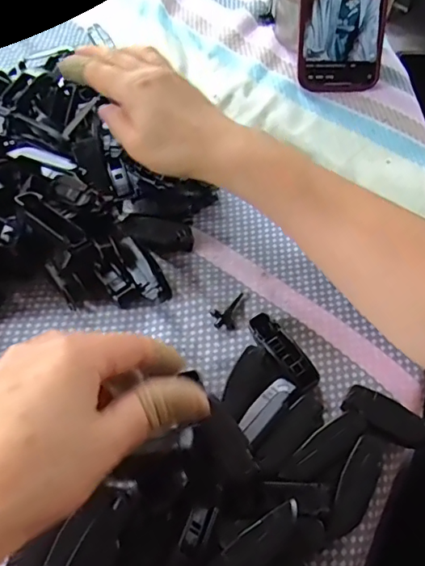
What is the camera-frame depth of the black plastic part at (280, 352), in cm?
31.5
